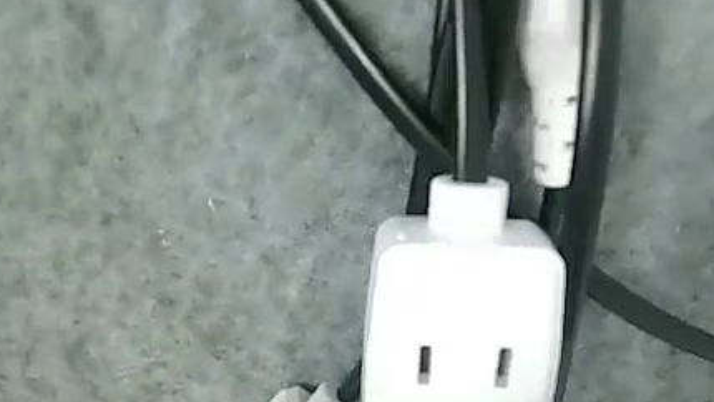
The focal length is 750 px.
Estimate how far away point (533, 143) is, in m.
0.128
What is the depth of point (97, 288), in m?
0.146
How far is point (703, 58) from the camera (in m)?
0.134
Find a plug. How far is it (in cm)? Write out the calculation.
Location: (469, 281)
Endpoints: (364, 344), (558, 358)
Apparent size = sqrt((558 - 364)**2 + (358 - 344)**2) = 195 px
Physical size ~ 3.0 cm
Depth = focal length * physical size / apparent size = 750 * 3.0 / 195 = 11.5 cm
